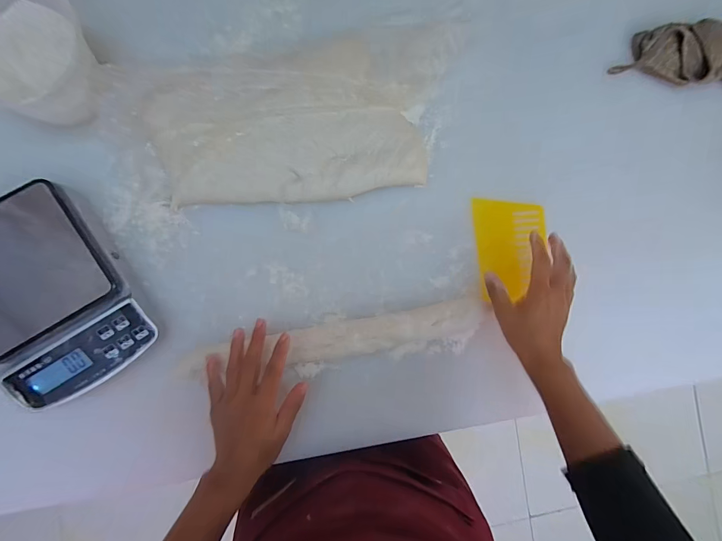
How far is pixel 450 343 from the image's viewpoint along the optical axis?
0.45 meters

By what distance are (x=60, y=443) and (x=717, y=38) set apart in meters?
1.52

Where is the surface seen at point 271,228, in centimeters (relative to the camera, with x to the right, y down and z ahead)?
(-11.5, -5.5, 43.7)

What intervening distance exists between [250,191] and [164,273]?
0.15m

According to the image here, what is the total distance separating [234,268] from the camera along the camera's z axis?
1.414ft

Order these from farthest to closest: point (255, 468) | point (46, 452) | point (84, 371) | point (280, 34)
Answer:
point (46, 452), point (280, 34), point (84, 371), point (255, 468)

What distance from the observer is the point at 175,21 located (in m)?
0.42

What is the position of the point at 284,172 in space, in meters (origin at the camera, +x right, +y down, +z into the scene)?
(-0.094, -0.121, 0.419)

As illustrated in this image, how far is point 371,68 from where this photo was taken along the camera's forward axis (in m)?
0.42

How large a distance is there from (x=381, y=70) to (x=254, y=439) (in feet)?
1.48

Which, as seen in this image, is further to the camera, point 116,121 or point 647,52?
point 647,52

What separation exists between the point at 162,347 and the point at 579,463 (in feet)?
3.70

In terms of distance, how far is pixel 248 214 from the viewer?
434mm

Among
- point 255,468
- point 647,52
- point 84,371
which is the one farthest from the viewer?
point 647,52

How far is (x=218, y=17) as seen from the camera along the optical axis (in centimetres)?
44.4

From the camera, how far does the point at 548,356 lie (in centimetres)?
36.2

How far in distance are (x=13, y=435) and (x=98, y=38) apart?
86.8 centimetres

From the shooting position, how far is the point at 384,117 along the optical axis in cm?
43.3

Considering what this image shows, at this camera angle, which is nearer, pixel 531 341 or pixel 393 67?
pixel 531 341

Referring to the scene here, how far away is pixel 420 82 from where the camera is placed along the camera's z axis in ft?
1.47

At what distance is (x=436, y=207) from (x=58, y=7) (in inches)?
18.84

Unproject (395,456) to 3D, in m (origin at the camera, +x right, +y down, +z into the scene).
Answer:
(0.047, 0.254, 0.462)

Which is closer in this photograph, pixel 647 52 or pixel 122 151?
pixel 122 151
